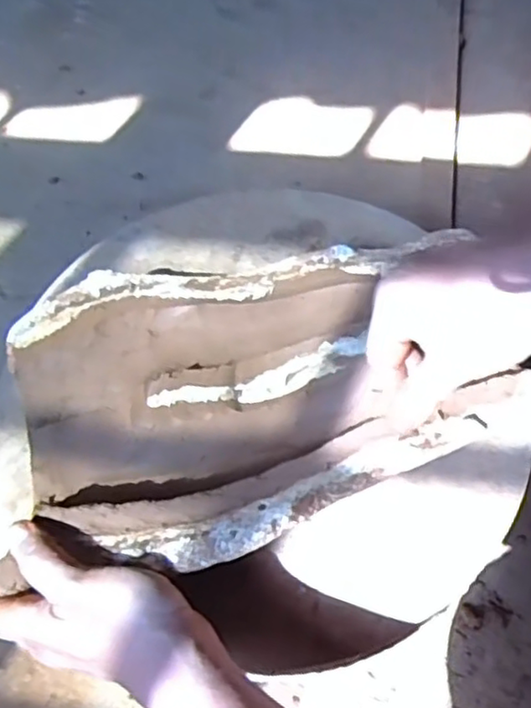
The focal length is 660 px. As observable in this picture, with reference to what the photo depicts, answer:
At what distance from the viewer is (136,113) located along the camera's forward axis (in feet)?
3.657

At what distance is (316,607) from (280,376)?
0.505 feet

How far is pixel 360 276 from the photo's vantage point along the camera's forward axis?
0.494 metres

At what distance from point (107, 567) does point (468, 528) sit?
9.34 inches

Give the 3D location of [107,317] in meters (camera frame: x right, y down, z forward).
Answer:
(-0.114, -0.026, 0.482)

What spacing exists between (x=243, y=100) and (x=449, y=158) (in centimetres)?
36.5

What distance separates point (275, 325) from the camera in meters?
0.483

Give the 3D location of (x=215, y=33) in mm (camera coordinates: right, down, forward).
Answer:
(-90, -582, 1233)

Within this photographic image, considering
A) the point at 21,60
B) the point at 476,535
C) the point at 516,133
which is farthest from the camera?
the point at 21,60

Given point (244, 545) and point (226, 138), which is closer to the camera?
point (244, 545)

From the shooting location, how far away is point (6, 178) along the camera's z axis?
3.413 feet

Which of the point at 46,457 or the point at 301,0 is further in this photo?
the point at 301,0

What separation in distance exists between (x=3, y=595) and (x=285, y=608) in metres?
0.169

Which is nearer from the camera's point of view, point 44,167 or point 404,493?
point 404,493

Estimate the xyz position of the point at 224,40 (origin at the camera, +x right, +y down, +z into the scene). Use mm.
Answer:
(-73, -565, 1223)

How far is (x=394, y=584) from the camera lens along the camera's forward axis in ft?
1.383

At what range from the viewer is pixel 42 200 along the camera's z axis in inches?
40.09

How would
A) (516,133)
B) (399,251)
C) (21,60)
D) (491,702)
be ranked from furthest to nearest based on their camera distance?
1. (21,60)
2. (516,133)
3. (491,702)
4. (399,251)

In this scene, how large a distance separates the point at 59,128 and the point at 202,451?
835 mm

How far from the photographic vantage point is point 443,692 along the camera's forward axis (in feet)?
2.059

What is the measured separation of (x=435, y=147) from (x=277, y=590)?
0.759 metres

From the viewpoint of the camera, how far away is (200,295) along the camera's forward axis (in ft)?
1.613

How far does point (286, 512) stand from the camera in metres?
0.386
